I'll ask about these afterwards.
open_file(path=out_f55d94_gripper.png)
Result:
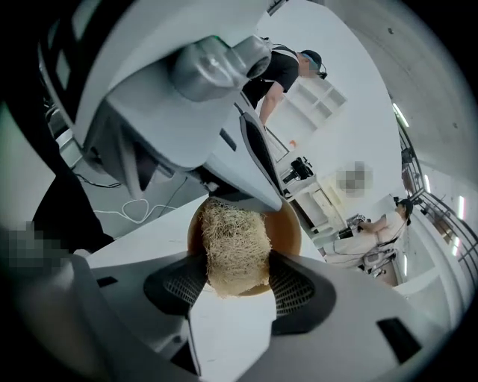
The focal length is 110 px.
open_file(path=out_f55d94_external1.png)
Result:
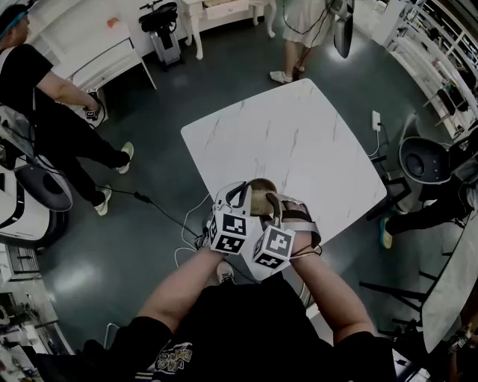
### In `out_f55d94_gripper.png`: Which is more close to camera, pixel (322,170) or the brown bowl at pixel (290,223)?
brown bowl at pixel (290,223)

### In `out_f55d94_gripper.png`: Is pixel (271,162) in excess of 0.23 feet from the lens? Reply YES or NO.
YES

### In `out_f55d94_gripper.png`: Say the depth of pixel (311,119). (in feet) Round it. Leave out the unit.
4

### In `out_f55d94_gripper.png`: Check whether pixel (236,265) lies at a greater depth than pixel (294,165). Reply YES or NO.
NO

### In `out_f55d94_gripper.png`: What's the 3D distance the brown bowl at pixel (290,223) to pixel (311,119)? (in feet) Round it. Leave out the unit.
6

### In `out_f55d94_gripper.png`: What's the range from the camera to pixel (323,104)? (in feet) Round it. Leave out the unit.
4

